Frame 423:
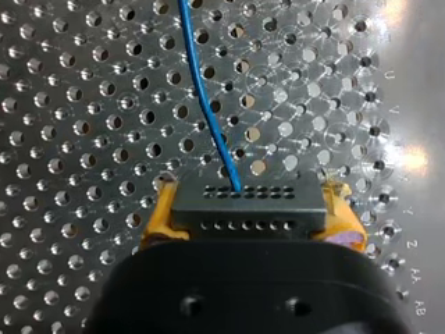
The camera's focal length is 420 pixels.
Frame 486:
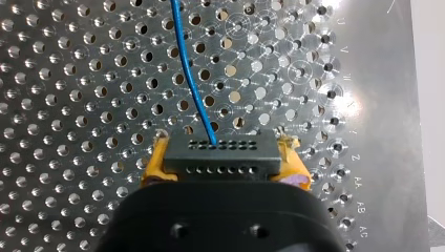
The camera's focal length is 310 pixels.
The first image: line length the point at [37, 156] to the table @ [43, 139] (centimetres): 1.1
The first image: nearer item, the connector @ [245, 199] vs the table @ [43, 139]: connector
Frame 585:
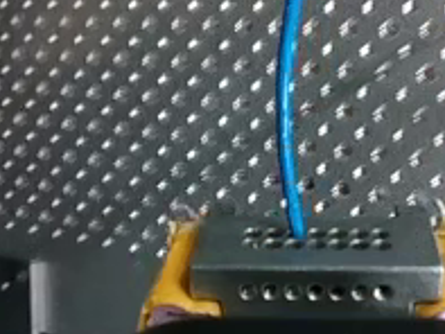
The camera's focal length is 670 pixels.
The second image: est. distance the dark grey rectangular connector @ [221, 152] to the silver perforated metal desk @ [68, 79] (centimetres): 18.3
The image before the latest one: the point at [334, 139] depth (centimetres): 24.0
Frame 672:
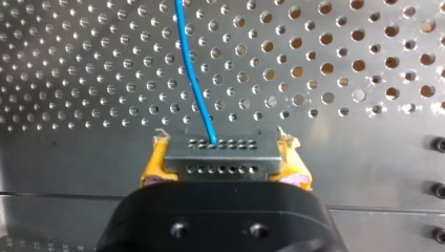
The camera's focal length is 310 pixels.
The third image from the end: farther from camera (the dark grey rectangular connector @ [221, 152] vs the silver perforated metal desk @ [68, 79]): silver perforated metal desk
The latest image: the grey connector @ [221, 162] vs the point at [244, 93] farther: point at [244, 93]
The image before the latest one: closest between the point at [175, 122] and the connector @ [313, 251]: connector @ [313, 251]
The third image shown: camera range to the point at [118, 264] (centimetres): 42.3
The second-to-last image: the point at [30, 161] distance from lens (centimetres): 45.2
